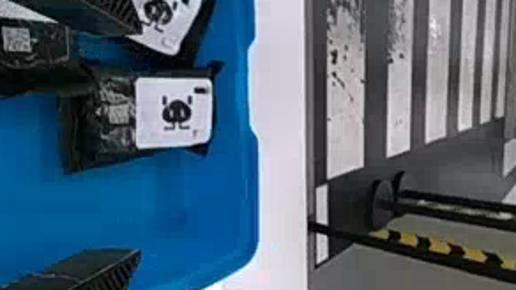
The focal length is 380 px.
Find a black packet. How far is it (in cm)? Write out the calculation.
Pixel: (16, 59)
Edge pixels: (24, 19), (27, 92)
Size in pixels = sqrt((27 - 24)^2 + (92 - 19)^2) = 73 px
Physical size ≈ 4.4 cm
Depth = focal length * physical size / size in pixels = 380 * 4.4 / 73 = 22.9 cm
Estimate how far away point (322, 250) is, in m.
2.02
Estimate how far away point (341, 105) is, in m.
2.05
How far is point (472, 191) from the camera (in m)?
4.42
